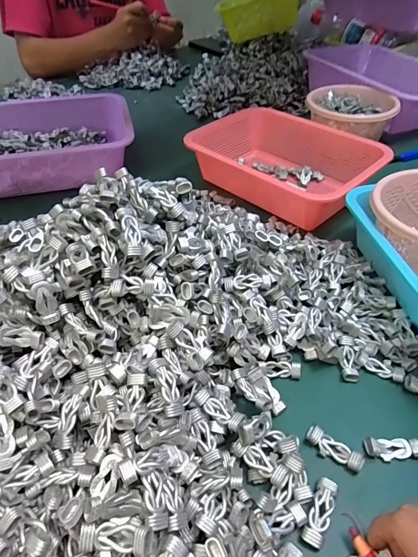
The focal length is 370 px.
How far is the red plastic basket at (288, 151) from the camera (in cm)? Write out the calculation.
Edges: (186, 134), (356, 187)
True span ≈ 27.5 cm
Apparent span = √((356 - 186)² + (187 - 134)²) = 178 px
Depth = focal length × true span / apparent span = 370 × 27.5 / 178 = 57.2 cm
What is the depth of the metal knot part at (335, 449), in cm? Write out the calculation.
Edges: (306, 432), (362, 468)
True span ≈ 5.3 cm
Apparent span = √((362 - 306)² + (468 - 432)²) = 67 px
Depth = focal length × true span / apparent span = 370 × 5.3 / 67 = 29.3 cm
